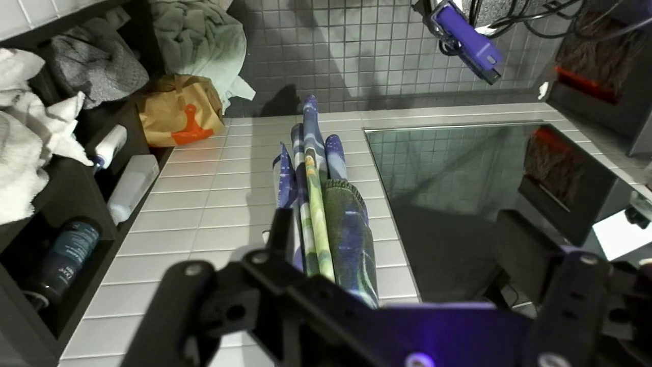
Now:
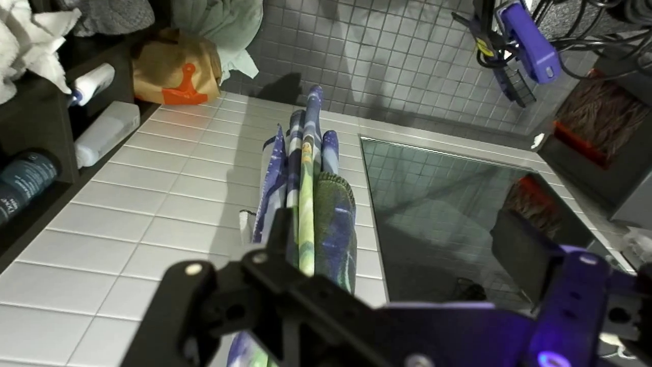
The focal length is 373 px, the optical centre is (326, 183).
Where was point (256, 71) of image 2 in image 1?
[254, 92]
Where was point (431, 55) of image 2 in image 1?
[414, 35]
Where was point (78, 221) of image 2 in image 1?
[126, 272]
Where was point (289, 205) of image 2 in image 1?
[303, 218]
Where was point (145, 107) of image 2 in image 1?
[161, 153]
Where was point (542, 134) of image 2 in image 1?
[546, 83]
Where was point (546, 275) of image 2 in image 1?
on the gripper
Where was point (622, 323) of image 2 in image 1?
on the gripper
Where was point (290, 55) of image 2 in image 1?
[281, 70]
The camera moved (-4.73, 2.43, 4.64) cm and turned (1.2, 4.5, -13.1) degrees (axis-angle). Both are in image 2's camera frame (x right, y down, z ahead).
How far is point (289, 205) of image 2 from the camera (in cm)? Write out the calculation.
Same point in image 1: (303, 218)
Lens distortion: small
With the camera's turn undone = (303, 218) rotated by (-1.2, -4.5, 13.1) degrees = (265, 217)
Parallax in x = 265 - 289 = -24 px
Pixels from centre = 265 - 326 = -61 px
Depth = (focal length · move right - pixels from centre · move ahead) / parallax = (373 · (-4.73) - (-61) · 4.64) / (-24) = (-1764.29 - (-283.04)) / (-24) = -1481.25 / (-24) = 61.7 cm
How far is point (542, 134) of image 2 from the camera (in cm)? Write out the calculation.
Same point in image 1: (546, 83)
Lens distortion: small
With the camera's turn undone = (546, 83) rotated by (-1.2, -4.5, 13.1) degrees = (523, 142)
Parallax in x = 523 - 542 = -19 px
Pixels from centre = 523 - 326 = 197 px
Depth = (focal length · move right - pixels from centre · move ahead) / parallax = (373 · (-4.73) - 197 · 4.64) / (-19) = (-1764.29 - 914.08) / (-19) = -2678.37 / (-19) = 141.0 cm
